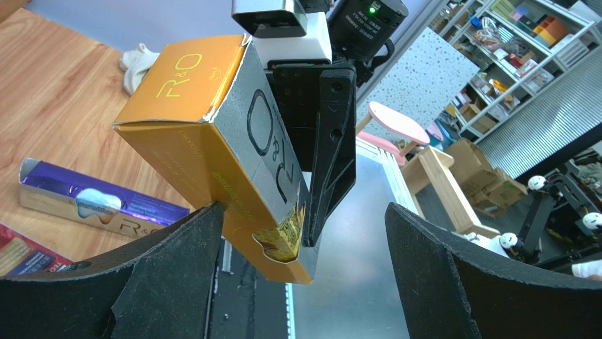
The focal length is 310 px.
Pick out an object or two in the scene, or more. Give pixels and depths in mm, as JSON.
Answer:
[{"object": "purple carton", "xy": [99, 205], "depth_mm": 373}]

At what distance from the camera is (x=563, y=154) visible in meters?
3.534

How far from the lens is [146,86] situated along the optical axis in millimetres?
117

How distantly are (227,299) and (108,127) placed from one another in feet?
1.129

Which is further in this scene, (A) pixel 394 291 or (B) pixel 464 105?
(B) pixel 464 105

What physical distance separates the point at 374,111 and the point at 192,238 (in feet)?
4.169

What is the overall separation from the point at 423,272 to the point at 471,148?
3596 millimetres

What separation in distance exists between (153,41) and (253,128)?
690 mm

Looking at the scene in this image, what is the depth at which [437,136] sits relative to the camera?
3.675m

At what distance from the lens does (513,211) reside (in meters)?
3.843

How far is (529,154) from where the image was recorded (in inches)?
148.47

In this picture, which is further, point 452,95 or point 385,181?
point 452,95

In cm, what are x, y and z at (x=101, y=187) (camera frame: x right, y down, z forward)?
(-26.0, 1.9, 38.6)

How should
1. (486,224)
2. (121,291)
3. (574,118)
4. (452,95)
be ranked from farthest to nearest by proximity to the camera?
(574,118), (486,224), (452,95), (121,291)

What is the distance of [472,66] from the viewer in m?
2.329

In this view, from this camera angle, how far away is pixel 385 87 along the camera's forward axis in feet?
7.665

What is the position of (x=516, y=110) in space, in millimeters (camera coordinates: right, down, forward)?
(2689, -789, 3846)

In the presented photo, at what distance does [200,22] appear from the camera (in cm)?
66.9
